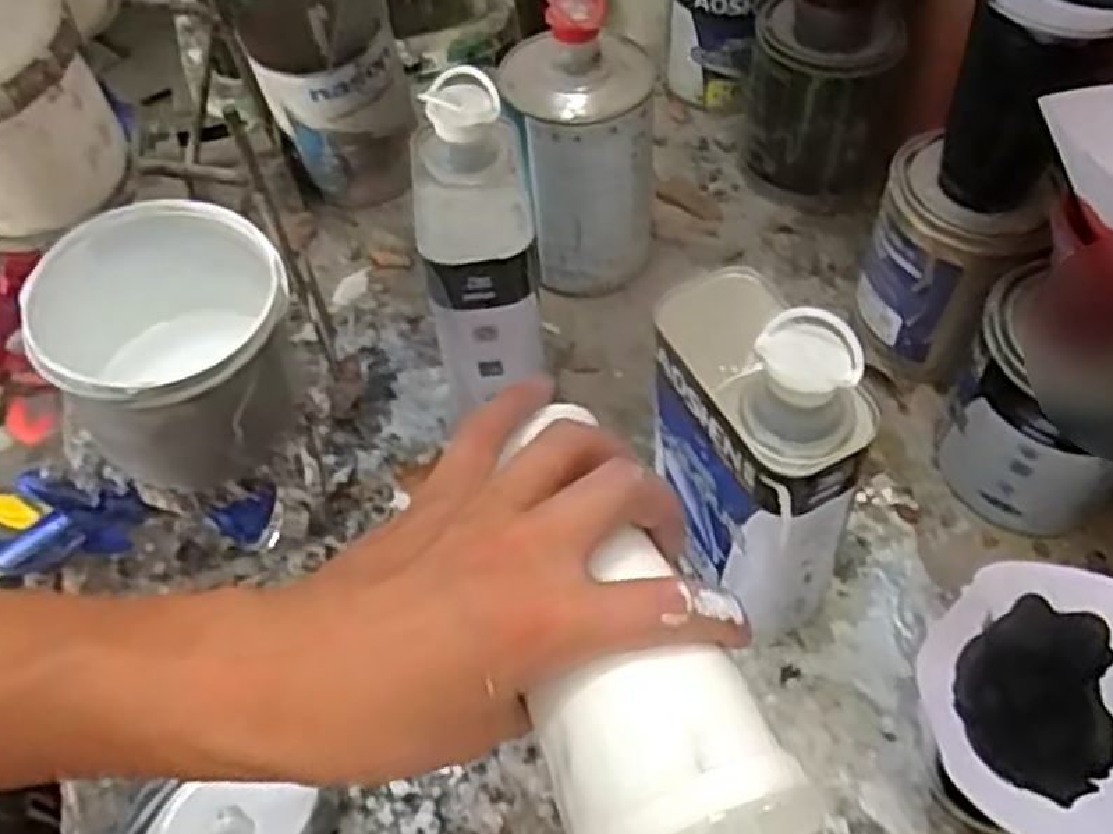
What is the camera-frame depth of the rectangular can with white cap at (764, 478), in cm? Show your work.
Opposite edges: (755, 271), (755, 640)
Physical size parallel to the image plane: about 18.5 cm
Size in the image = 640 - 271 = 369 px
Focal length: about 1030 px
Depth = focal length * physical size / size in the image = 1030 * 18.5 / 369 = 51.6 cm
